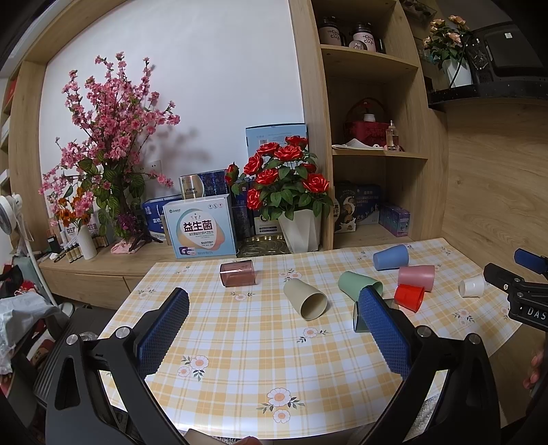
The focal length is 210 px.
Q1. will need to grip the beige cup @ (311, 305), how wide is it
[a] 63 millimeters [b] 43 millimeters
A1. a

